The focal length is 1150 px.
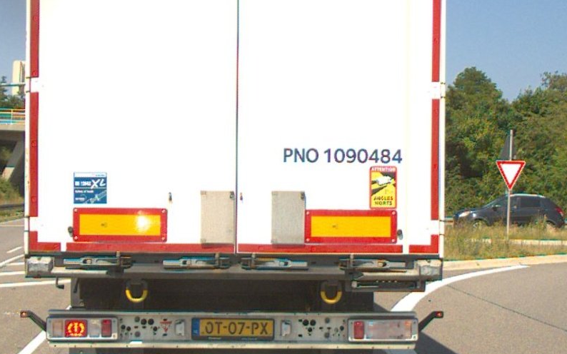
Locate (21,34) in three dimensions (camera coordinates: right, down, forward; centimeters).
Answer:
(-156, -81, 681)

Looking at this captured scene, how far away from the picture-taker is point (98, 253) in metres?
6.92

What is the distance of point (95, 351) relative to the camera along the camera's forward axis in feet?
30.3

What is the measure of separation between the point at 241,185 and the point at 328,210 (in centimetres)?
58

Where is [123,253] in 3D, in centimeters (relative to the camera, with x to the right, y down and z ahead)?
(-98, 44, 701)

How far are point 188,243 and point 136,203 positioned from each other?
530mm

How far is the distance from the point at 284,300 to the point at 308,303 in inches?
28.9

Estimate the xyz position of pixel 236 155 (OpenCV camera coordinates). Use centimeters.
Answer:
(-30, -13, 717)

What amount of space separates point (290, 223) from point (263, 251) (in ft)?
1.47

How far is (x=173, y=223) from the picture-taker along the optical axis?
7030 millimetres

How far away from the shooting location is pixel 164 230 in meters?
6.92

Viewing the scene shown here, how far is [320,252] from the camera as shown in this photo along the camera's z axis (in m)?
6.98

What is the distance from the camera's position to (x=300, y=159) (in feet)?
23.6

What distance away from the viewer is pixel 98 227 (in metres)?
6.87

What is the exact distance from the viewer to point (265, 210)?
7396 millimetres

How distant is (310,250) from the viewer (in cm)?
698
